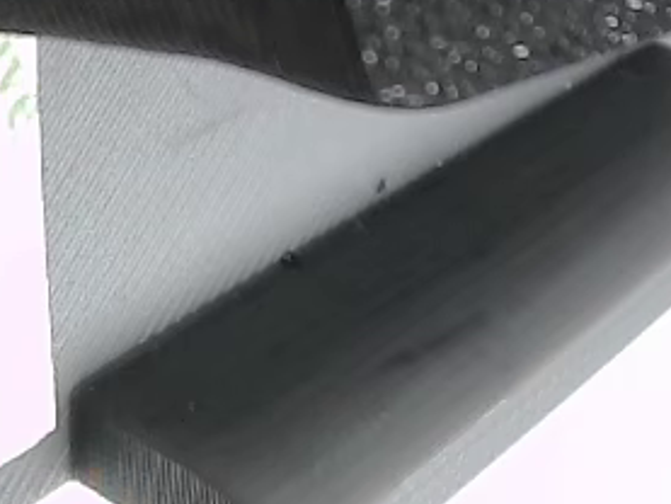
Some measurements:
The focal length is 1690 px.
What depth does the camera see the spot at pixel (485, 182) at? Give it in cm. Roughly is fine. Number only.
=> 15
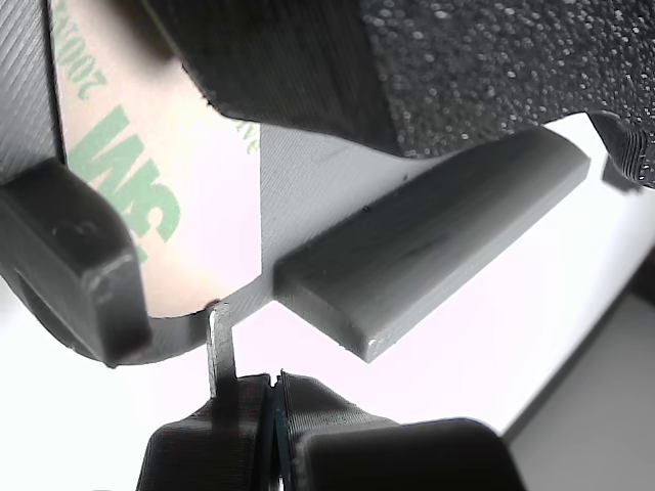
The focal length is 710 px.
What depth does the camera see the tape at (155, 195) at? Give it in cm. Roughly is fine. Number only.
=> 9
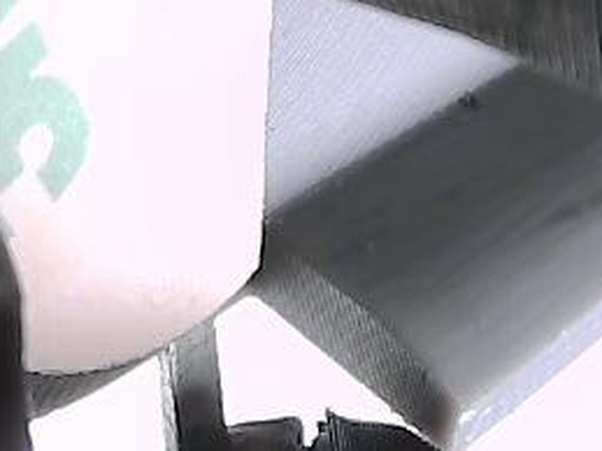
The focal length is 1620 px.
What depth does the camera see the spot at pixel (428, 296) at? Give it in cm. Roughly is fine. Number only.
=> 12
